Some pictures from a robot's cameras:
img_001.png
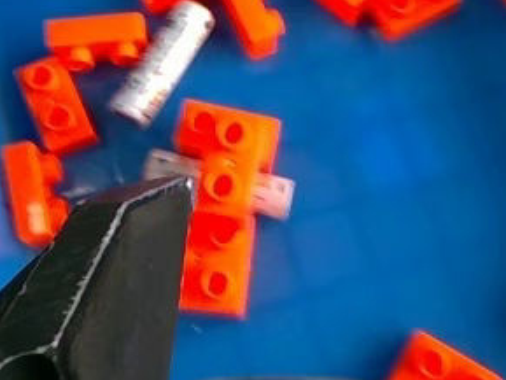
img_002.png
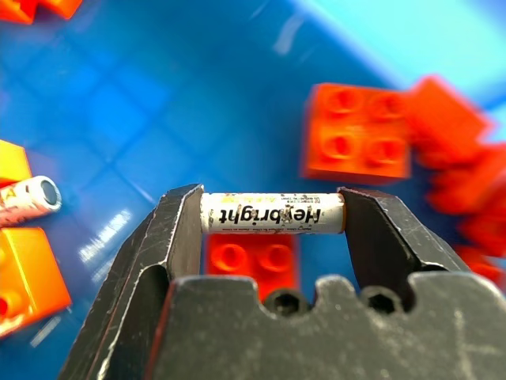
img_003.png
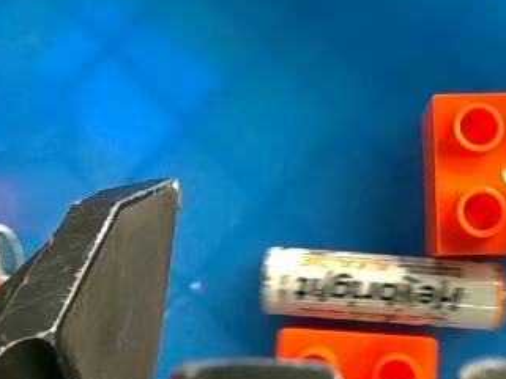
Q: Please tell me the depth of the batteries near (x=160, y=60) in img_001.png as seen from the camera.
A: 23.3 cm
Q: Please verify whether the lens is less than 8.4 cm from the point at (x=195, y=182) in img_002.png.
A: No
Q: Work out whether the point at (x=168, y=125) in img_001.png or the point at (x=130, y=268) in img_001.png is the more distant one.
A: The point at (x=168, y=125) in img_001.png
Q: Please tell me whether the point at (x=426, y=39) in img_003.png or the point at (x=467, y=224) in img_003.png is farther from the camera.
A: The point at (x=426, y=39) in img_003.png
